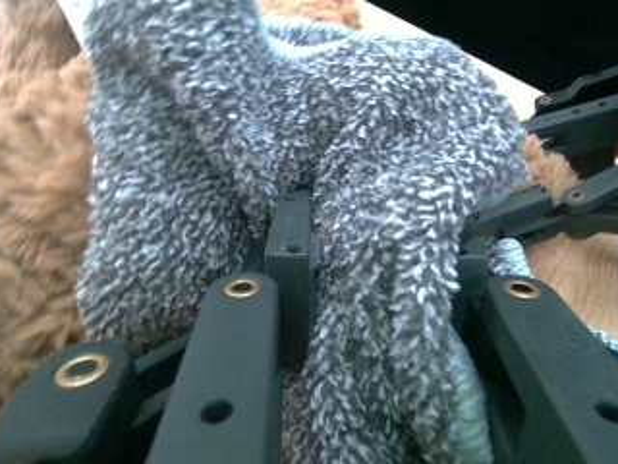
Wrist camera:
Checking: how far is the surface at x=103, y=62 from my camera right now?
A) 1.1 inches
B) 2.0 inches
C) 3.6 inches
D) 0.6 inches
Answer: C
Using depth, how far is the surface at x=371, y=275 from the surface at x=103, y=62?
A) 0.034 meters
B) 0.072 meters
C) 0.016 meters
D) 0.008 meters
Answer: B
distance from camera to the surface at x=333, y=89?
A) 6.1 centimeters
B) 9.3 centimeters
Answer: B
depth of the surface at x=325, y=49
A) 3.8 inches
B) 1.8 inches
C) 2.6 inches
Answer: A
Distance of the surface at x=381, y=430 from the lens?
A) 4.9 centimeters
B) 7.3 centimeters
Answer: B
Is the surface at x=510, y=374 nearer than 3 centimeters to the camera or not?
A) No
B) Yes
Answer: A
